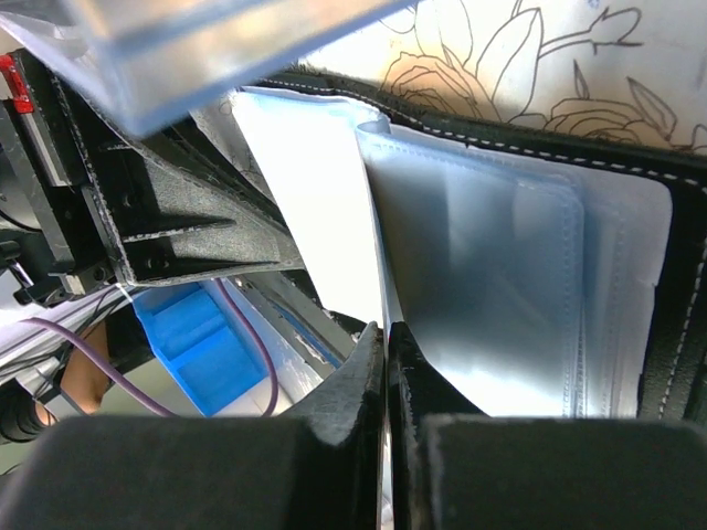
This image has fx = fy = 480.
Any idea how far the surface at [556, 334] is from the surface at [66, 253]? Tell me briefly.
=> Straight line: 201 millimetres.
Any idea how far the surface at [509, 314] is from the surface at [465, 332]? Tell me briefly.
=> Straight line: 23 millimetres.
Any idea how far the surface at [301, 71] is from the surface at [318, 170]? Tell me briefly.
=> Straight line: 29 millimetres.
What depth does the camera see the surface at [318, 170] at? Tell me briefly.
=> Estimated at 147 millimetres.
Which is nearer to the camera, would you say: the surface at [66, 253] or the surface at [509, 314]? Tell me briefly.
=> Looks like the surface at [509, 314].
